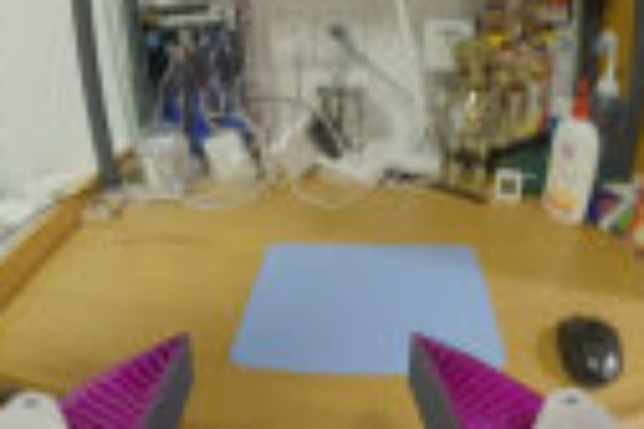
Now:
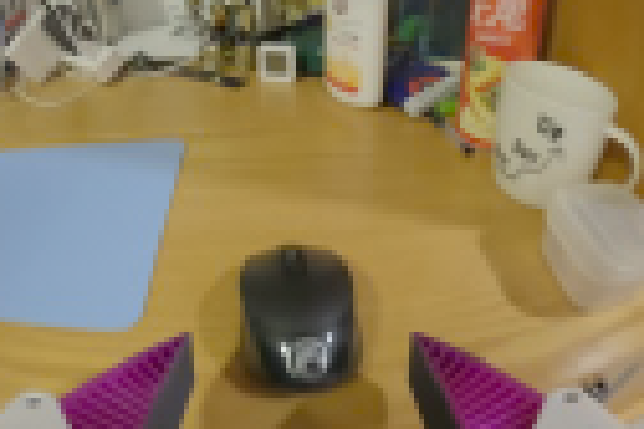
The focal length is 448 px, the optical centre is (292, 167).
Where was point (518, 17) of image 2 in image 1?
out of view
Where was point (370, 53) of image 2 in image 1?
[583, 187]
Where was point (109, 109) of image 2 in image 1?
[389, 214]
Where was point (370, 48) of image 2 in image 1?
[584, 184]
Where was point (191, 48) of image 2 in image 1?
[432, 164]
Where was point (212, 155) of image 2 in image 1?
[494, 258]
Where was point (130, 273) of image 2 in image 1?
[484, 337]
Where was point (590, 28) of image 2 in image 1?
out of view
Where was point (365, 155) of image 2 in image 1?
[585, 258]
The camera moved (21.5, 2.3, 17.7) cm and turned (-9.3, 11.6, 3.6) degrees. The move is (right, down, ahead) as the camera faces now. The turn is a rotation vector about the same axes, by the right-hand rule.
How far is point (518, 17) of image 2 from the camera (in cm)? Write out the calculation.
Match in image 1: out of view, so can't triangulate
Depth by eye ≈ 30.7 cm
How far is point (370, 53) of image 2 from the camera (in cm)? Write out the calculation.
Match in image 1: (583, 187)
Lens distortion: too large to triangulate
Depth by eye ≈ 41.3 cm
